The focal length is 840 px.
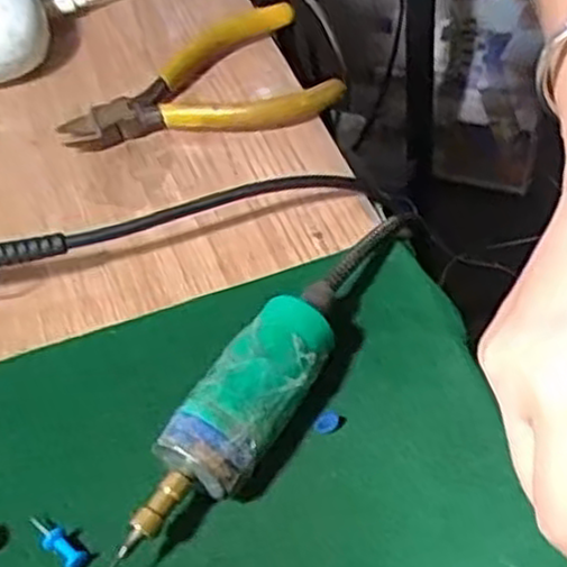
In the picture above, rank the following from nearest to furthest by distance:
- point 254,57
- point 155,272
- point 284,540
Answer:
point 284,540
point 155,272
point 254,57

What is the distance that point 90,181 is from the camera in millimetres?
376

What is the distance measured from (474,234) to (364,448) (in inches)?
47.85

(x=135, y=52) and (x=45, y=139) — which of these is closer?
(x=45, y=139)

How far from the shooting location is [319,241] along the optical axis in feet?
1.086

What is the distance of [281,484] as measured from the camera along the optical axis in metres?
0.259

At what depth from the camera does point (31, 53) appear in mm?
420

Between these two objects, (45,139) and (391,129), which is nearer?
(45,139)

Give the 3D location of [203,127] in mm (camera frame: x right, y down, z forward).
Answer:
(-34, -68, 385)

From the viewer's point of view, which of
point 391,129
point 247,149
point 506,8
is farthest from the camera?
point 391,129

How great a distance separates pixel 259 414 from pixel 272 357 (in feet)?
0.063

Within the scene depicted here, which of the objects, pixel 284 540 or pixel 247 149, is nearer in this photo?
pixel 284 540

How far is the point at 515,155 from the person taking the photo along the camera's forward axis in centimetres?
142.4

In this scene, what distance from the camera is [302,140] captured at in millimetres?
381

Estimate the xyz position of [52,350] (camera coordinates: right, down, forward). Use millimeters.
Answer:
(-83, 25, 312)

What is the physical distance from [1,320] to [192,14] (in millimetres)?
203

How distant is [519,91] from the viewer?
140.7 centimetres

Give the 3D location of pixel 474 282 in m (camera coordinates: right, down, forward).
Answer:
(0.310, -0.002, 1.353)

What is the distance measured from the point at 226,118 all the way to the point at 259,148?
2.0cm

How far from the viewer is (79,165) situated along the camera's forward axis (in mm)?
381

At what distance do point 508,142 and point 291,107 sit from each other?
1120 millimetres

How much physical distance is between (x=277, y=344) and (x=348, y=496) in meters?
0.052

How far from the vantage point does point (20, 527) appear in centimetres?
26.1
